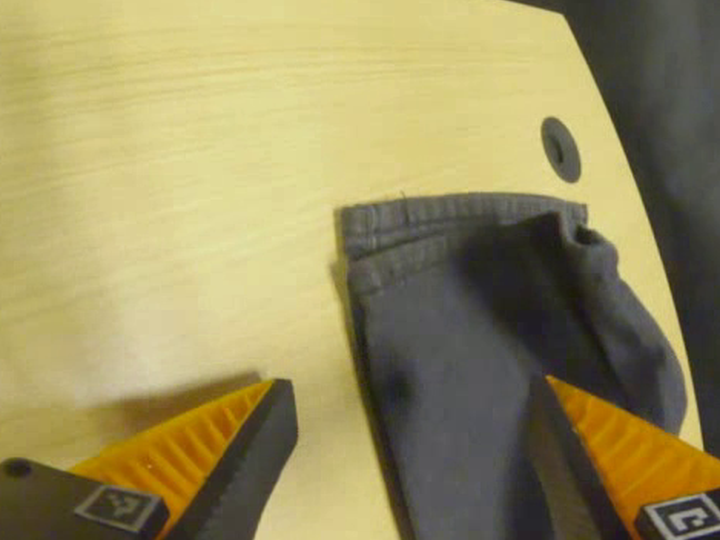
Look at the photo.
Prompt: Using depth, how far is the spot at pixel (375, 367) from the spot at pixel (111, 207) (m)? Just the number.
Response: 0.125

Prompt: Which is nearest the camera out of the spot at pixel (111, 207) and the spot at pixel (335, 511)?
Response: spot at pixel (111, 207)

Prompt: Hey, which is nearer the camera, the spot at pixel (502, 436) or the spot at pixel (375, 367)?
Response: spot at pixel (375, 367)

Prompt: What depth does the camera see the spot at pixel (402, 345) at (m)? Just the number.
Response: 0.215

